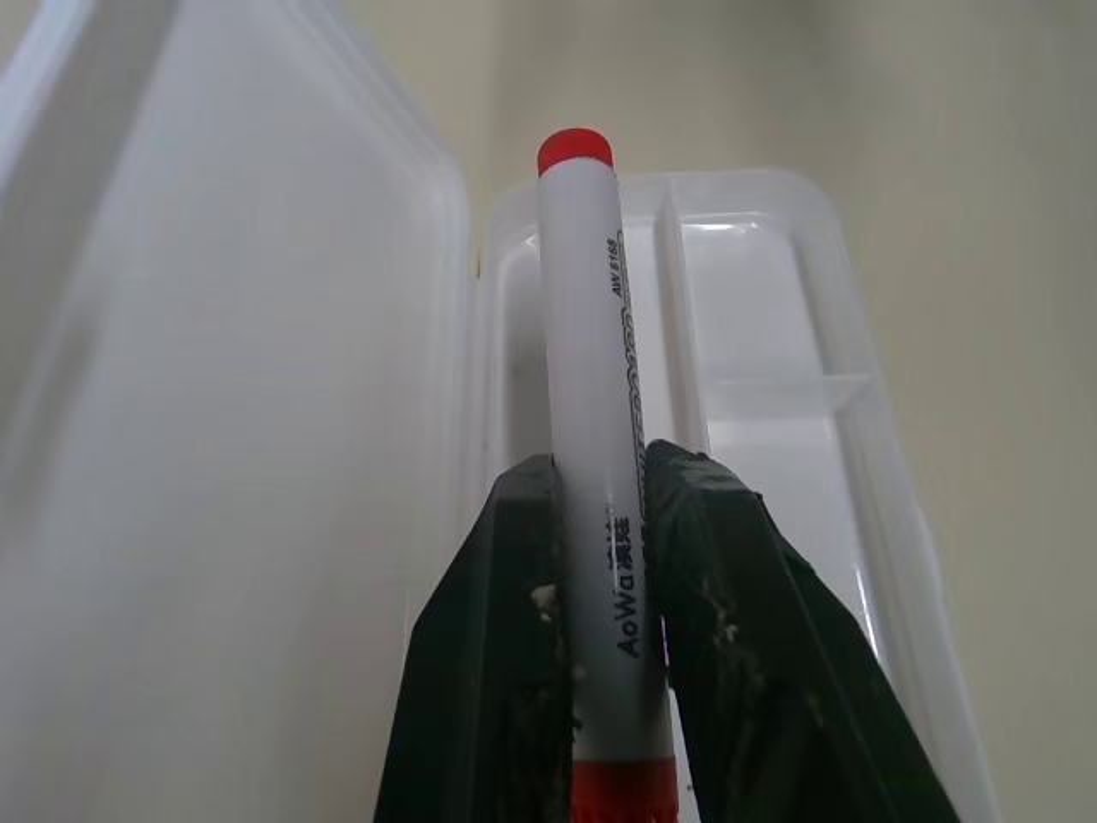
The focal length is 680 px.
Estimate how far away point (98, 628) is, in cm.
7.6
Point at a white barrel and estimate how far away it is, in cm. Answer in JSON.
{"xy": [583, 343], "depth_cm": 9.9}
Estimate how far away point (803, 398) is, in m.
0.157
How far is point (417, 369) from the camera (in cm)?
14.7
